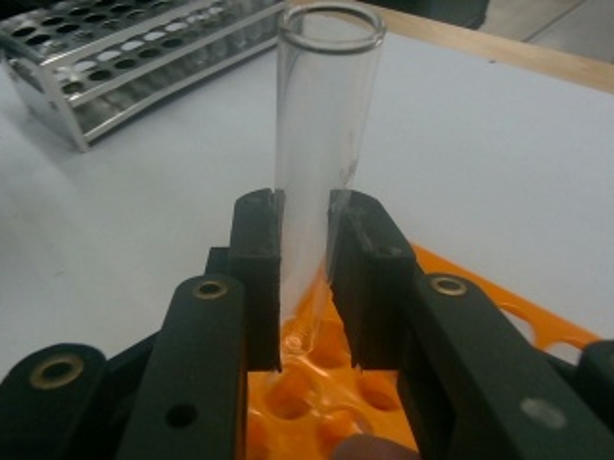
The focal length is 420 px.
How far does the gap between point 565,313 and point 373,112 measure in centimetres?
20.0

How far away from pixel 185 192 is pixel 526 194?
22.0 centimetres

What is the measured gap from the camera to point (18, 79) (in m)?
0.315

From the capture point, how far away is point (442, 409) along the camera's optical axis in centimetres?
6.7

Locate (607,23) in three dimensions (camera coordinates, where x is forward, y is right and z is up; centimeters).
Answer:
(210.6, 142.9, 98.8)

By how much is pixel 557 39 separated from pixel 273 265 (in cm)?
241.3

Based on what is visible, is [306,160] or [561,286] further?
[561,286]

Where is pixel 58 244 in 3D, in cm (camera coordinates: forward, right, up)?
(24.7, -15.5, -0.9)

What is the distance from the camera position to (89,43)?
0.278 metres

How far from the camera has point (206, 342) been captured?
5.9 cm

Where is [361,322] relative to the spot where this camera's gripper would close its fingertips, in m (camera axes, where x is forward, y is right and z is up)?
(-0.032, 0.011, -0.011)

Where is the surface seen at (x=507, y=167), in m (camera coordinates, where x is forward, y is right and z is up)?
(0.290, 0.133, 0.042)

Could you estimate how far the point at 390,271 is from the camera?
0.077 meters

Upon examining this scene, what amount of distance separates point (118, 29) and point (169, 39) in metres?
0.051

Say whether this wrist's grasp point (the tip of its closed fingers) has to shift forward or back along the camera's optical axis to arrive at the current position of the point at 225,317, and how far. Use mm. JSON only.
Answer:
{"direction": "back", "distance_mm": 49}

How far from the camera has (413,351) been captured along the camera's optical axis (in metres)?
0.078

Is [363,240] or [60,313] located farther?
[60,313]

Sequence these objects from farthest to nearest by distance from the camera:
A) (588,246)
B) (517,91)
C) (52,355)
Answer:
(517,91) → (588,246) → (52,355)

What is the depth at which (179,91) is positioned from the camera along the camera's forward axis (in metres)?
0.371

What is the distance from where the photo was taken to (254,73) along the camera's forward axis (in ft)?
1.271

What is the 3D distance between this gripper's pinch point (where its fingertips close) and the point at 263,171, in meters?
0.188

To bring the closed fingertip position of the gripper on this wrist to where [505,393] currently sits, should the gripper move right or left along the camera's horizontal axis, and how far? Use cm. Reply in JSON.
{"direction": "right", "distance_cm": 2.4}

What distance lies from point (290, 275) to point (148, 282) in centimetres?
16.2

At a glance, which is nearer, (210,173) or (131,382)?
(131,382)

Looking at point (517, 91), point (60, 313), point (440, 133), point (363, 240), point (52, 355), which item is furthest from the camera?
point (517, 91)

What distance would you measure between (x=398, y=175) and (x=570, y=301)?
123 mm

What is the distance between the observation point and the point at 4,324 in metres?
0.210
